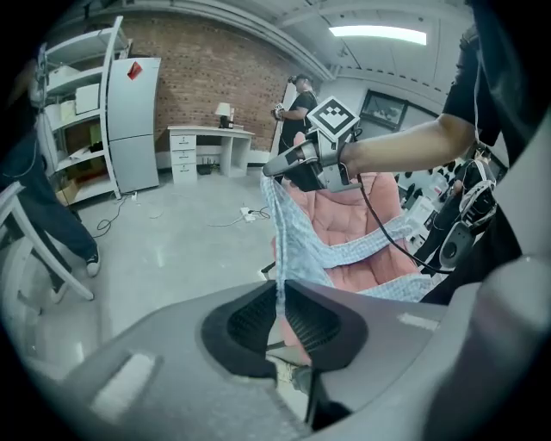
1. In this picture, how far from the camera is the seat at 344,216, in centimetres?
60.7
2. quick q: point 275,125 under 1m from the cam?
no
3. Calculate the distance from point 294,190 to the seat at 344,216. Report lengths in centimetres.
34.8
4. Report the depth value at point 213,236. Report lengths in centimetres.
100.7
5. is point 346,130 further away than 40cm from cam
no
